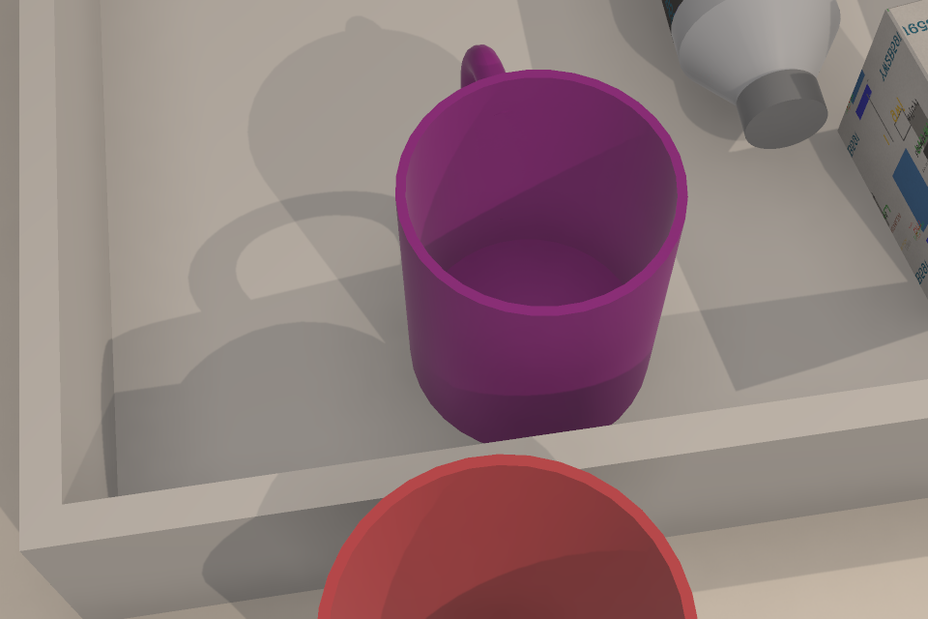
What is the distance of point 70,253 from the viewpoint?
0.440m

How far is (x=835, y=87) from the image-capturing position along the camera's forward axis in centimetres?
53.9

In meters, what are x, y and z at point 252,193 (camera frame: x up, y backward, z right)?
(0.043, -0.518, -0.079)

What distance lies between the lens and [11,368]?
488 mm

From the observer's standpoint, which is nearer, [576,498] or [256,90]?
[576,498]

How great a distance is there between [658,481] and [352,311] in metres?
0.140

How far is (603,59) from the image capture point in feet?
1.791

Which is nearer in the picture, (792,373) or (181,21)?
(792,373)

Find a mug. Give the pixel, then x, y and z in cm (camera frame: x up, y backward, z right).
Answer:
[536,234], at (2.7, -50.0, 2.6)

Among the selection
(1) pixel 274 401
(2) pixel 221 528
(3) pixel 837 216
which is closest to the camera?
(2) pixel 221 528

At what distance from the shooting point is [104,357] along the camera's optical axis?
0.472 meters

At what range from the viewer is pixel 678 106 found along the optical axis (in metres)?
0.535

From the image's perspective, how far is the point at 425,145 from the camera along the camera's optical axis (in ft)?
1.364

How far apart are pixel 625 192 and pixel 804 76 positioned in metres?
0.089

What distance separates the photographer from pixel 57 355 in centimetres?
40.7

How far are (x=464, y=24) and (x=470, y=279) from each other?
0.120m

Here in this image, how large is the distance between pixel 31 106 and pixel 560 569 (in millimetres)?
226

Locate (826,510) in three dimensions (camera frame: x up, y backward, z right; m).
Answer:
(-0.067, -0.457, 0.120)
